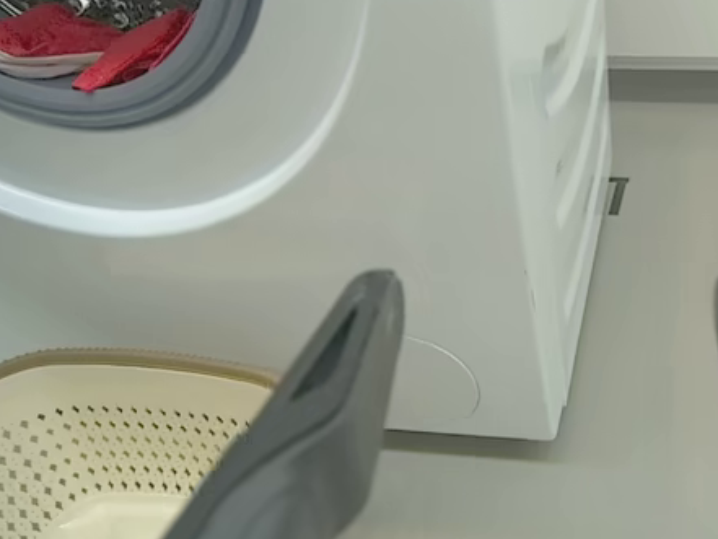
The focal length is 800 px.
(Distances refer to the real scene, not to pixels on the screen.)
Point (x=709, y=368) to point (x=18, y=220), how far? Reply in plain English.
Answer: ~0.512 meters
Does the gap between the lens and point (x=709, y=368) exceed 0.3 meters?
Answer: Yep
How distant is point (x=64, y=46) from point (x=666, y=484)? Reply in plain English.
Answer: 0.494 meters
